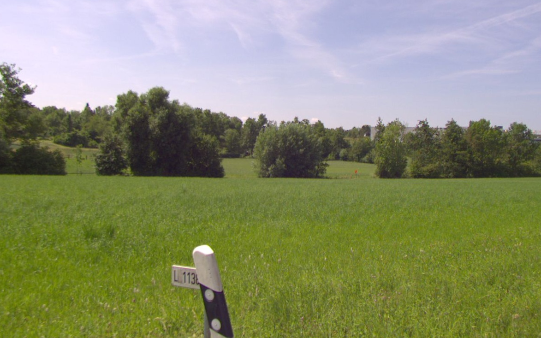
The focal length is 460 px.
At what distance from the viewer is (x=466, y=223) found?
11932 millimetres

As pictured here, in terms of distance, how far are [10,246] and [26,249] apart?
0.48 meters

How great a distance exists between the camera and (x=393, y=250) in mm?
7706

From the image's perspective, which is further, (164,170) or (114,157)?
(164,170)

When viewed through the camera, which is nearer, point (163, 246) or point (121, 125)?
point (163, 246)

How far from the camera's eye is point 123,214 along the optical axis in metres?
11.8

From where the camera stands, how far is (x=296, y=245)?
8.17 m

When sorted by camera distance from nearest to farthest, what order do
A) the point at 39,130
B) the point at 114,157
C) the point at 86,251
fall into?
the point at 86,251 < the point at 39,130 < the point at 114,157

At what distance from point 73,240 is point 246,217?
5.05 metres

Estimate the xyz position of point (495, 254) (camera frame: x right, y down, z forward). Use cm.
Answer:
(369, 135, 749)

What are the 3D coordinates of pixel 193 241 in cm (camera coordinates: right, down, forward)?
(-133, 121, 786)

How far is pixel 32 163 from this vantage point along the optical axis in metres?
59.9

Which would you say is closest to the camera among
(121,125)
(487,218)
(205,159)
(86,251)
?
(86,251)

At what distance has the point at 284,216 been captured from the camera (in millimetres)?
11603

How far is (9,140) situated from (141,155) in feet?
57.5

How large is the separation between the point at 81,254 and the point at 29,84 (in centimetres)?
6190

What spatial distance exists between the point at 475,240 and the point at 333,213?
450 cm

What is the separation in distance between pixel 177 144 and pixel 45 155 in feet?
59.8

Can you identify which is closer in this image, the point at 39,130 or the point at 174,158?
the point at 39,130

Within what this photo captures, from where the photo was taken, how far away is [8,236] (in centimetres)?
787

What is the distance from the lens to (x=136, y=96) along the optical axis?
70.0 meters

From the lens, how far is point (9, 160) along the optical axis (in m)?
58.5

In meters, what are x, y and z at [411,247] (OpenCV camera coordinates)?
(2.40, 1.29, 7.78)
